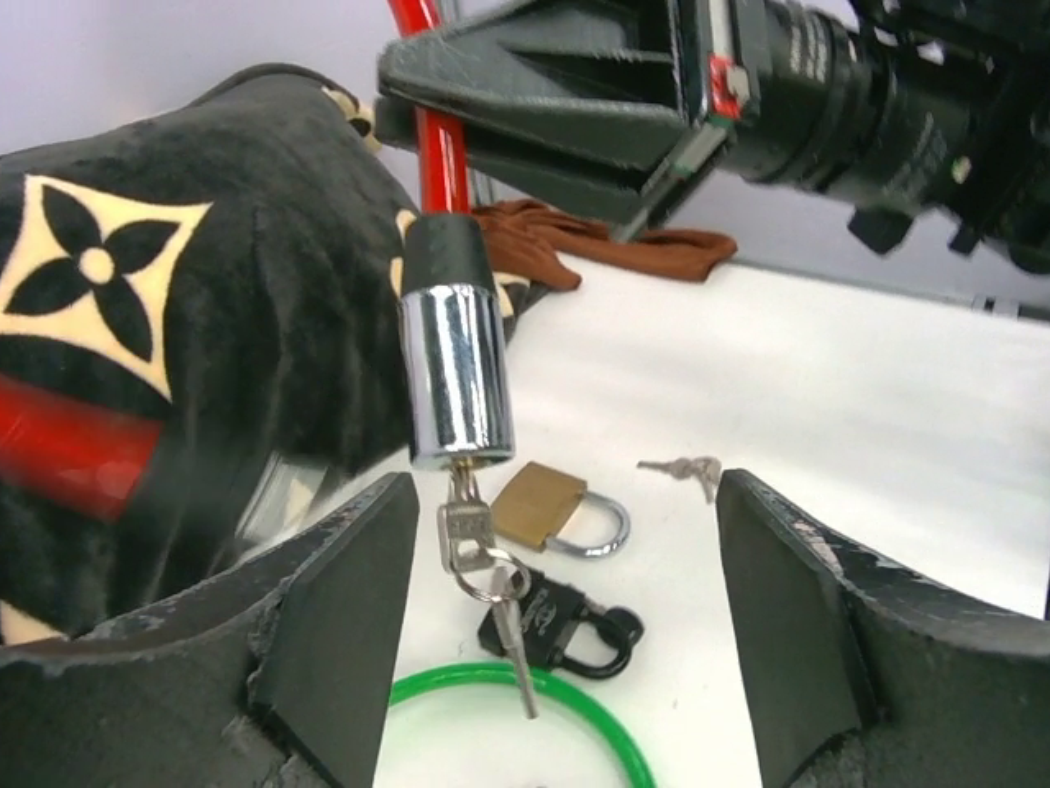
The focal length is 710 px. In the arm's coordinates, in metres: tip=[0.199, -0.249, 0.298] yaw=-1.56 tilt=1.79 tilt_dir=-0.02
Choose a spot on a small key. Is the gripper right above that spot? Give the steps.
Small key: pixel (461, 517)
Where the gripper would land: below the image
Error right in the image ≈ -0.026 m
Error up in the image ≈ 0.003 m
Image right, in the arm's axes = (cos(yaw), sin(yaw)) = (cos(-1.56), sin(-1.56)) = (0.011, -1.000)
Image up, in the arm's axes = (-sin(yaw), cos(yaw)) = (1.000, 0.011)
Move = error right × image right + error up × image up = -0.026 × (0.011, -1.000) + 0.003 × (1.000, 0.011) = (0.003, 0.026) m
New position = tip + move = (0.199, -0.249) + (0.003, 0.026) = (0.202, -0.223) m
Distance to move = √(0.003² + 0.026²) = 0.026 m
Lined up (within 0.02 m)? 0.026 ≥ 0.02, so no
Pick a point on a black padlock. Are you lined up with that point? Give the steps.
Black padlock: pixel (558, 608)
Where the gripper would land: below the image
Error right in the image ≈ -0.048 m
Error up in the image ≈ 0.157 m
Image right, in the arm's axes = (cos(yaw), sin(yaw)) = (cos(-1.56), sin(-1.56)) = (0.011, -1.000)
Image up, in the arm's axes = (-sin(yaw), cos(yaw)) = (1.000, 0.011)
Move = error right × image right + error up × image up = -0.048 × (0.011, -1.000) + 0.157 × (1.000, 0.011) = (0.156, 0.050) m
New position = tip + move = (0.199, -0.249) + (0.156, 0.050) = (0.355, -0.199) m
Distance to move = √(0.156² + 0.050²) = 0.164 m
Lined up (within 0.02 m)? 0.164 ≥ 0.02, so no
